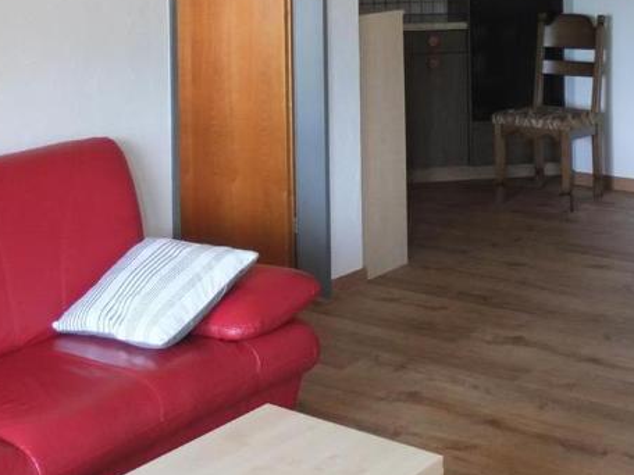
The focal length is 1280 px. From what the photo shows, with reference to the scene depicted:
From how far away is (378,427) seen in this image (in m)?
3.86

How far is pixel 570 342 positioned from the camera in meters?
4.56

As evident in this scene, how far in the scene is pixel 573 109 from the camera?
6.93 m

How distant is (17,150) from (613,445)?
194 cm

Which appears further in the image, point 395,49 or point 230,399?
point 395,49

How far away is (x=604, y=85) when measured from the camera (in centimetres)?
701

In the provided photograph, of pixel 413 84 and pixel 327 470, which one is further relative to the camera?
pixel 413 84

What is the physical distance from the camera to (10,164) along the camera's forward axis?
3.59 metres

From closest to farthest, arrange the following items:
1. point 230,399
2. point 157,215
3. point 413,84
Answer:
1. point 230,399
2. point 157,215
3. point 413,84

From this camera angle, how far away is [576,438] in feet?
12.2

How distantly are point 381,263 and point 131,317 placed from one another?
227 cm

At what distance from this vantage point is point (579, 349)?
448 centimetres

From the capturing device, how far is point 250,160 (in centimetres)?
517

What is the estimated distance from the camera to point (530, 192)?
7046mm

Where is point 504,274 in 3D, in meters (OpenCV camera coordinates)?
(0.80, 0.16, 5.47)

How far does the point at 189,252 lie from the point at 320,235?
157 centimetres

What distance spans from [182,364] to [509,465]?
37.8 inches

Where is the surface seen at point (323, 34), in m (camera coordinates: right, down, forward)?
(0.03, -0.79, 4.98)

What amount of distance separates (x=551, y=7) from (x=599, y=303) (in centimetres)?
260

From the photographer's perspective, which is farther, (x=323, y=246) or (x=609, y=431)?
(x=323, y=246)

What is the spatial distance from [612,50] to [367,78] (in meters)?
2.16

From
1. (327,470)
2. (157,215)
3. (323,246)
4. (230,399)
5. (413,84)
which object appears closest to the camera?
(327,470)

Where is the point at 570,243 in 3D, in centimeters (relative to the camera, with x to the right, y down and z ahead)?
(119, 3, 592)
